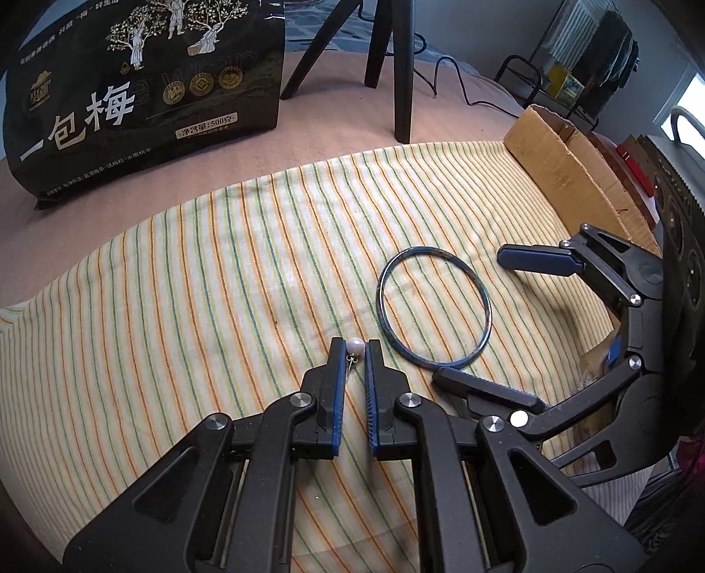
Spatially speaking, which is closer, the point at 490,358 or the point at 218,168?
the point at 490,358

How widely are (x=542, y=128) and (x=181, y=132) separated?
317 millimetres

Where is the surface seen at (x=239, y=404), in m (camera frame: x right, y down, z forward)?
(-0.048, 0.054, 0.099)

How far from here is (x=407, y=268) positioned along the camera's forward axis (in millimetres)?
147

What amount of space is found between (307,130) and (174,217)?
0.124 metres

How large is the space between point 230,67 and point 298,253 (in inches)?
5.33

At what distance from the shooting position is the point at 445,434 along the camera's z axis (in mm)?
62

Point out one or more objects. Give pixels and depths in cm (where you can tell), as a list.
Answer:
- striped cloth (198, 287): 11.7 cm
- white pearl earring (355, 346): 11.9 cm
- blue bangle (434, 307)

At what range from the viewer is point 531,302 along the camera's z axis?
15.7 cm

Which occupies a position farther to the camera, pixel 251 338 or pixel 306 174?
pixel 306 174

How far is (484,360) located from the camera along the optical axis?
13.1cm

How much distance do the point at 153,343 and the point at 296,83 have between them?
250 mm

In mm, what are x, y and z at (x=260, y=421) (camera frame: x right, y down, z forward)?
(-28, 43, 70)

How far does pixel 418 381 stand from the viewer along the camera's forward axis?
0.120 meters

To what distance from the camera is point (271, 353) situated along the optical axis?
4.43 inches

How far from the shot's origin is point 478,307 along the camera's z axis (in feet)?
0.479

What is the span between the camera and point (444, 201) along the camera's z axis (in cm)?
17.9

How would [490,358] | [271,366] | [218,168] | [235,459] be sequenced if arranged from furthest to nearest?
[218,168] > [490,358] > [271,366] > [235,459]
